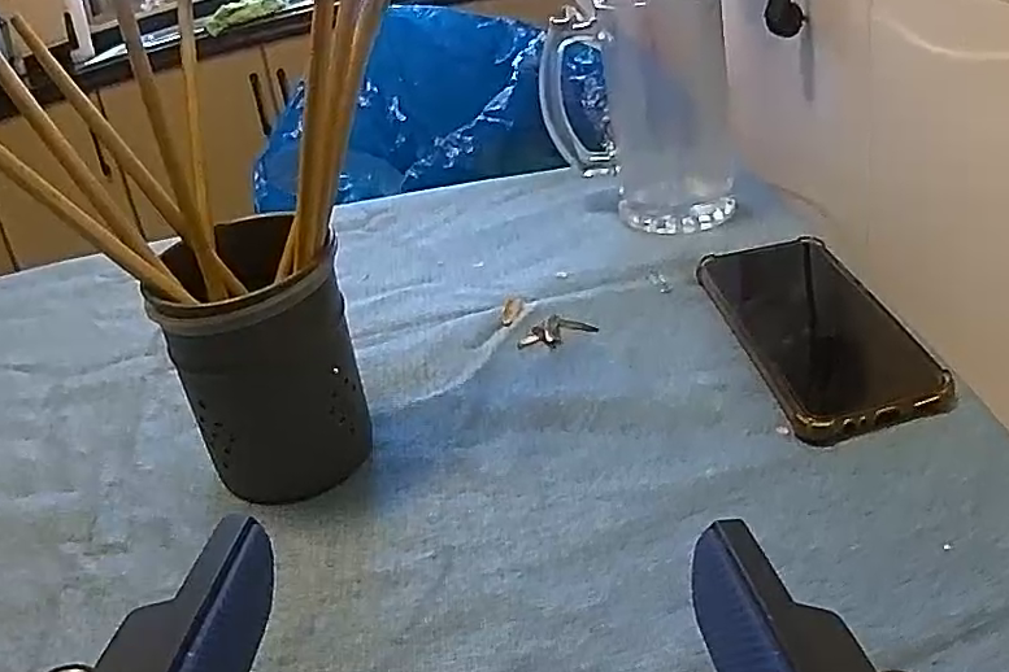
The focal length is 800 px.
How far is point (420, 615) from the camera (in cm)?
25.8
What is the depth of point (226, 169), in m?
1.528
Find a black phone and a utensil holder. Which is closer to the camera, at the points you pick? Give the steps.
Black phone: at (830, 352), depth ≈ 33.7 cm
Utensil holder: at (268, 363), depth ≈ 28.8 cm
Depths: 28.8 < 33.7
Closer to the camera: utensil holder
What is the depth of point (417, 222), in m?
0.557
